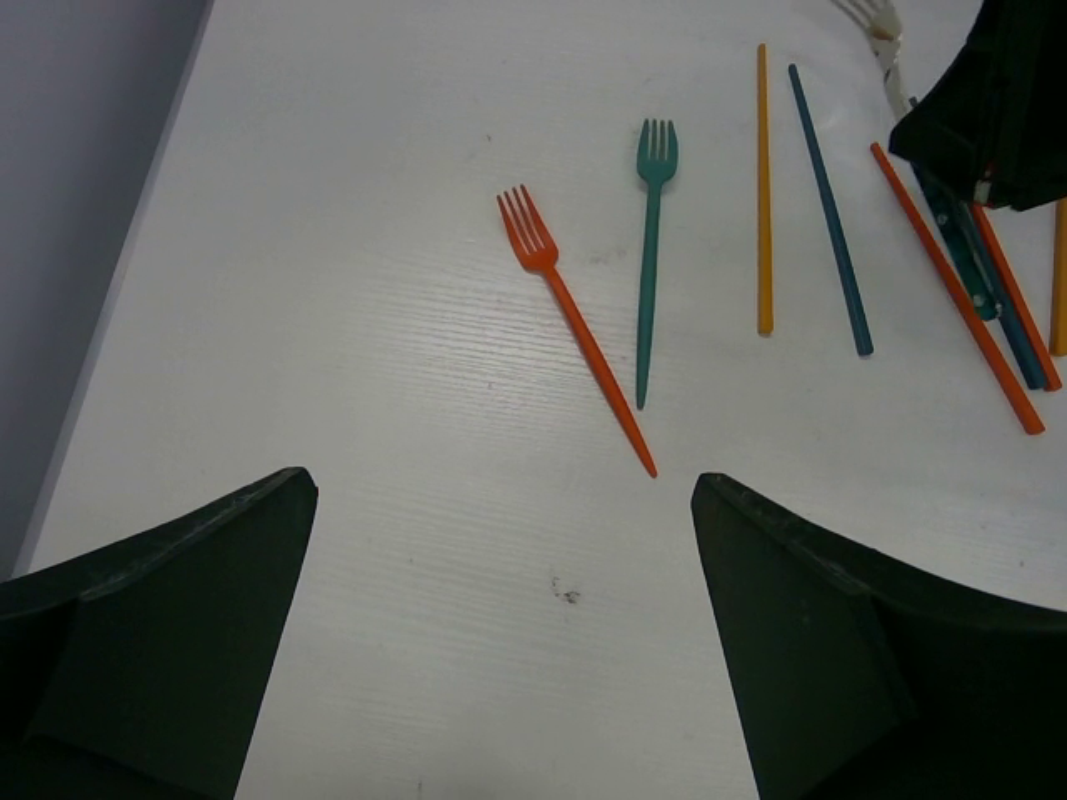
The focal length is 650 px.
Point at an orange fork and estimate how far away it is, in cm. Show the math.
Pixel: (577, 325)
Endpoints: (507, 192), (647, 473)
Apparent span = sqrt((647 - 507)**2 + (473 - 192)**2) = 314 px
True span ~ 17.7 cm
Distance = focal length * true span / apparent span = 650 * 17.7 / 314 = 36.6 cm
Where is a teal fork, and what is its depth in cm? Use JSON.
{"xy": [649, 250], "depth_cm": 36.8}
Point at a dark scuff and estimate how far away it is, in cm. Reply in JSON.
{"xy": [571, 595], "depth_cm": 33.1}
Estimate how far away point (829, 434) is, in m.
0.345
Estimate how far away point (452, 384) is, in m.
0.356
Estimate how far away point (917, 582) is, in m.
0.083
